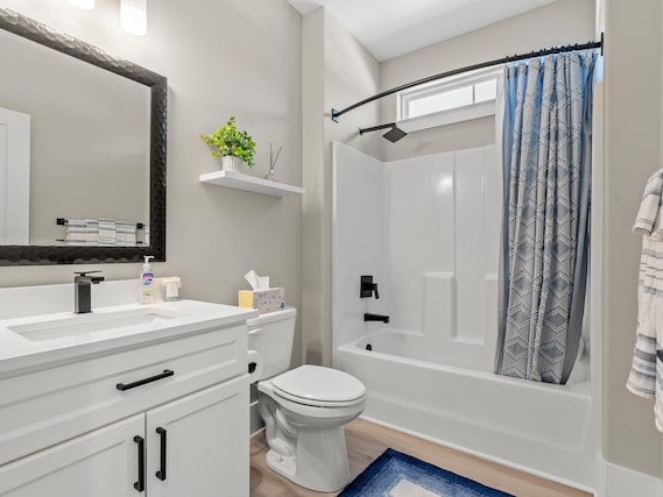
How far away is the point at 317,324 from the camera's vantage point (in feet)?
7.62

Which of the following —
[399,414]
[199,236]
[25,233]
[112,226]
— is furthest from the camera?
[399,414]

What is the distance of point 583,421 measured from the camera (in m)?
1.59

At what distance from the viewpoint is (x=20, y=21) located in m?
1.21

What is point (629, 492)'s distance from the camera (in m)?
1.35

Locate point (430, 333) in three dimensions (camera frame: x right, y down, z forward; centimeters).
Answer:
(78, 67, 270)

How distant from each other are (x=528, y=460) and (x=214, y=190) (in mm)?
2096

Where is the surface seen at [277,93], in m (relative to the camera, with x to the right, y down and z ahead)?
(-0.34, -1.00, 2.24)

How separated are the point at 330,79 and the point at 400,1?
0.68 meters

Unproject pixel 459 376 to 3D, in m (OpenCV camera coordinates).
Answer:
(0.70, 0.70, 1.87)

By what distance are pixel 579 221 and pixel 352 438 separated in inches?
68.0

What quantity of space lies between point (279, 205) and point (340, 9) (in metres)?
1.44

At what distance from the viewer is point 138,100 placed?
1.53 meters

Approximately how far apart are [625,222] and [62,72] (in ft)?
7.43

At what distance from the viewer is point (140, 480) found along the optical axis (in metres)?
0.97

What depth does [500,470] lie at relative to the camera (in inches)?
67.2

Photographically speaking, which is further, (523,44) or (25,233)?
(523,44)

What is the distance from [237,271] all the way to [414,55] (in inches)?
92.8

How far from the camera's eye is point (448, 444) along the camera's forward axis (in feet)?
6.28

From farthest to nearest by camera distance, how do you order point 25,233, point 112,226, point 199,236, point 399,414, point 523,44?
point 523,44 > point 399,414 > point 199,236 > point 112,226 > point 25,233

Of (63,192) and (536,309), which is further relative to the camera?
(536,309)

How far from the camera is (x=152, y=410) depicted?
101cm

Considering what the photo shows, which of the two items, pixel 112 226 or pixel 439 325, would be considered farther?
pixel 439 325
